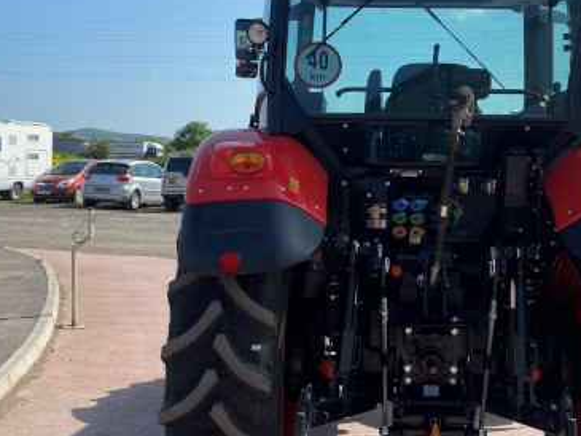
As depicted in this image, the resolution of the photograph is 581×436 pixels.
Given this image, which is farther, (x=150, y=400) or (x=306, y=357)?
(x=150, y=400)

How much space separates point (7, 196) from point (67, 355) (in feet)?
92.1

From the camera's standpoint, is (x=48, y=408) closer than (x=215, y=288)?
No

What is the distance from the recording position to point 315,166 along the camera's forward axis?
13.0ft

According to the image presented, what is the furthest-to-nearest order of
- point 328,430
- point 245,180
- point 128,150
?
point 128,150
point 328,430
point 245,180

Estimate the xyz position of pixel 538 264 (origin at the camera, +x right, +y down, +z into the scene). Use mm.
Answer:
(1171, 221, 4052)

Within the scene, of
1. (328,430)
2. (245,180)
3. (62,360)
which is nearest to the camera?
(245,180)

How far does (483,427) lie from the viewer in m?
3.80

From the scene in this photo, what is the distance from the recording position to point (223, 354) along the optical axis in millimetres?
3468

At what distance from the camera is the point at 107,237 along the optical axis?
66.6ft

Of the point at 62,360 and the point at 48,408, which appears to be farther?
the point at 62,360

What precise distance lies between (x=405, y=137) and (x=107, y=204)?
2703 centimetres

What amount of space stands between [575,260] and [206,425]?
1684 mm

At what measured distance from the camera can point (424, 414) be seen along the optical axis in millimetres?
3781

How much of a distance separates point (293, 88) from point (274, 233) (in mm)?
919

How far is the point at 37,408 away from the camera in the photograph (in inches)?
262

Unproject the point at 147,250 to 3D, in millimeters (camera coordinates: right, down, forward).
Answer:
(-2904, 646, 18082)

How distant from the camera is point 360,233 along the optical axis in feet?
13.7

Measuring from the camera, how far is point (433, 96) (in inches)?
158

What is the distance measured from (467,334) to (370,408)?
561mm

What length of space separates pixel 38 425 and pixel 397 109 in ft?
12.0

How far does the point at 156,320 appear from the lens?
10479 mm

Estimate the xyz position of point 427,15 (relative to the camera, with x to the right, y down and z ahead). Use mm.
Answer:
(648, -962, 4029)
